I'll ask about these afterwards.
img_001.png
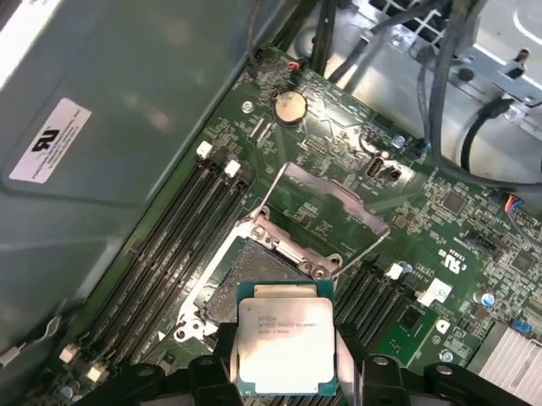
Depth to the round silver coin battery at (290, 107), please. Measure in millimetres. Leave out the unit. 213
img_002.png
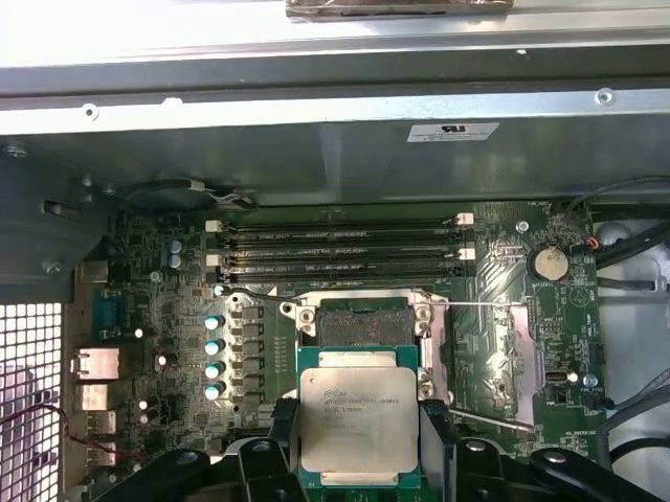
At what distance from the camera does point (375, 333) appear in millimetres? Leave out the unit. 249
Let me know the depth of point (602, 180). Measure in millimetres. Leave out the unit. 220
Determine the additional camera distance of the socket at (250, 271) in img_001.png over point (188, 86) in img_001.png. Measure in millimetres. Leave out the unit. 41
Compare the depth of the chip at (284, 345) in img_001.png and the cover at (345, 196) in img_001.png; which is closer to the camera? chip
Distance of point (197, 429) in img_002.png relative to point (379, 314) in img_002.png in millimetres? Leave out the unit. 130
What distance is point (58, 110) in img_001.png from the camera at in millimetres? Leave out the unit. 102
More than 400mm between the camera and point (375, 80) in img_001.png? No.
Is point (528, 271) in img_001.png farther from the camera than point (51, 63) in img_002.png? Yes.
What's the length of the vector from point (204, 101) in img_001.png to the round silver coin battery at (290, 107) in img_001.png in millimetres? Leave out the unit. 54
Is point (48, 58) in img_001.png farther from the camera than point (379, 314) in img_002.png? No.
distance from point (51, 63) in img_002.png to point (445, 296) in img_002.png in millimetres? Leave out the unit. 217
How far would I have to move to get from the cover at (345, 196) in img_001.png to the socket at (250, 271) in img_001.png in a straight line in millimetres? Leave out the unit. 77
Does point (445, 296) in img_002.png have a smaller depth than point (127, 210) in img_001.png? No.
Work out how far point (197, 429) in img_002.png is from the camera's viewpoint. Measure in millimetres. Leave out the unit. 250
